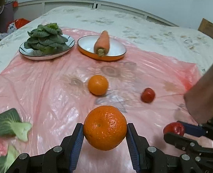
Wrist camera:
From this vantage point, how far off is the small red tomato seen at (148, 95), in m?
0.260
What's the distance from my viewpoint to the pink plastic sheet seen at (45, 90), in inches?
8.6
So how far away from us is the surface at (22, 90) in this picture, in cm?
20.2
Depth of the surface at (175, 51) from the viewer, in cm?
65.3
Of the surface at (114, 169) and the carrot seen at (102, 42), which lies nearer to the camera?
surface at (114, 169)
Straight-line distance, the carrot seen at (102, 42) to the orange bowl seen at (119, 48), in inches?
3.6
